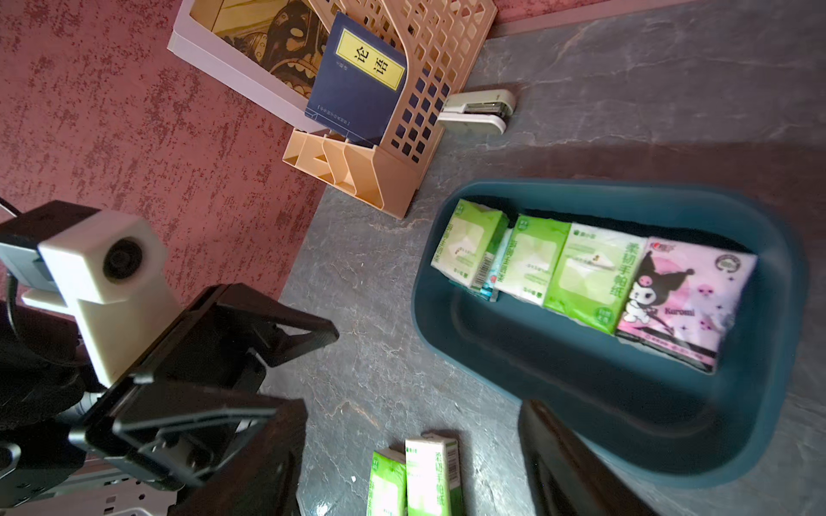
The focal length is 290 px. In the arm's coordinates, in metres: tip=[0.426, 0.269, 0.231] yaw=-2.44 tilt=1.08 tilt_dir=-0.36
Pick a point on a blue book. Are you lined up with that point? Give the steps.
Blue book: pixel (362, 70)
Where the gripper would land if lowered straight down: (572, 403)
Offset right in the image ≈ -0.160 m
Offset up in the image ≈ 0.387 m
Image right, in the arm's axes = (cos(yaw), sin(yaw)) = (cos(-2.44), sin(-2.44)) = (-0.764, -0.645)
Image up, in the arm's axes = (-sin(yaw), cos(yaw)) = (0.645, -0.764)
Move = offset right * image right + offset up * image up = -0.160 * (-0.764, -0.645) + 0.387 * (0.645, -0.764) = (0.372, -0.192) m
Target = tip + move = (0.426, 0.269) + (0.372, -0.192) = (0.798, 0.077) m
Distance to move = sqrt(0.372^2 + (-0.192)^2) = 0.419 m
Lined up (within 0.02 m)? 0.419 >= 0.02, so no
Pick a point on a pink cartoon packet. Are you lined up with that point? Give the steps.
Pink cartoon packet: pixel (689, 282)
Where the gripper would land if lowered straight down: (572, 403)
Offset right in the image ≈ 0.087 m
Offset up in the image ≈ 0.069 m
Image right, in the arm's axes = (cos(yaw), sin(yaw)) = (cos(-2.44), sin(-2.44)) = (-0.764, -0.645)
Image up, in the arm's axes = (-sin(yaw), cos(yaw)) = (0.645, -0.764)
Move = offset right * image right + offset up * image up = 0.087 * (-0.764, -0.645) + 0.069 * (0.645, -0.764) = (-0.022, -0.109) m
Target = tip + move = (0.426, 0.269) + (-0.022, -0.109) = (0.404, 0.160) m
Distance to move = sqrt((-0.022)^2 + (-0.109)^2) = 0.111 m
Lined up (within 0.02 m)? 0.111 >= 0.02, so no
